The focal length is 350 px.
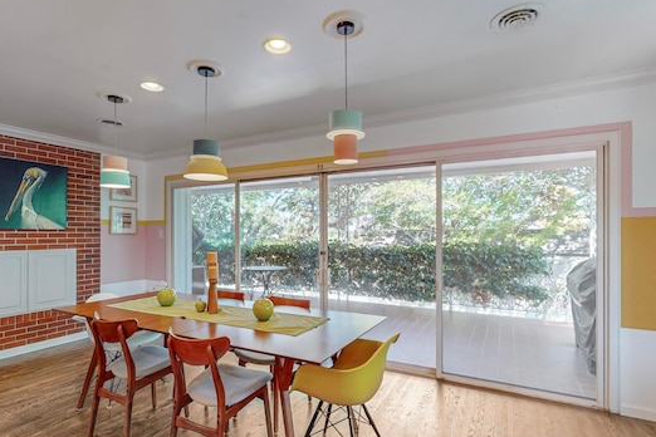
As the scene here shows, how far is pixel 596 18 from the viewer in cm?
178

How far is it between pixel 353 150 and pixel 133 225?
14.3 ft

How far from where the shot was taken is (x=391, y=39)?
6.73 ft

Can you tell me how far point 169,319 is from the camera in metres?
2.42

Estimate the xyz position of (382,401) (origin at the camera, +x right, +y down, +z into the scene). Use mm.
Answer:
(451, 1486, 2719)

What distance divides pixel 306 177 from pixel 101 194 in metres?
2.88

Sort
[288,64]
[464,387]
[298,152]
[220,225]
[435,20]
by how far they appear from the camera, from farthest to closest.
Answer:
[220,225], [298,152], [464,387], [288,64], [435,20]

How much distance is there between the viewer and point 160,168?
204 inches

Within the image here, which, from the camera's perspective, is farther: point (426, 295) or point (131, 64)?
point (426, 295)

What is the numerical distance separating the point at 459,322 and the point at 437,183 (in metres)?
1.30

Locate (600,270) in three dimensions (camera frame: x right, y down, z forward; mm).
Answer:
(2087, 400, 2476)

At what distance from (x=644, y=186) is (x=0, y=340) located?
618cm

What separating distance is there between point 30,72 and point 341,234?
109 inches

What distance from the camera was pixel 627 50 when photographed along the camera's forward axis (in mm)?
2084

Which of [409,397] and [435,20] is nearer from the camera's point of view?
[435,20]

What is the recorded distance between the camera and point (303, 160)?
392 centimetres

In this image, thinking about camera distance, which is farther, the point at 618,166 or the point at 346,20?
the point at 618,166

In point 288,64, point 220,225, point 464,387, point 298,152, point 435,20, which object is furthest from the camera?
point 220,225

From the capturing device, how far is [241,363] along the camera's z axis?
106 inches

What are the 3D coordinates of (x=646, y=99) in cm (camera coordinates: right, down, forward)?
(230, -85, 235)

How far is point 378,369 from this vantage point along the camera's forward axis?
72.5 inches

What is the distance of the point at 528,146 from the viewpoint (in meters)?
2.74

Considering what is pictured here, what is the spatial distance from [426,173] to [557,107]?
1.18 meters
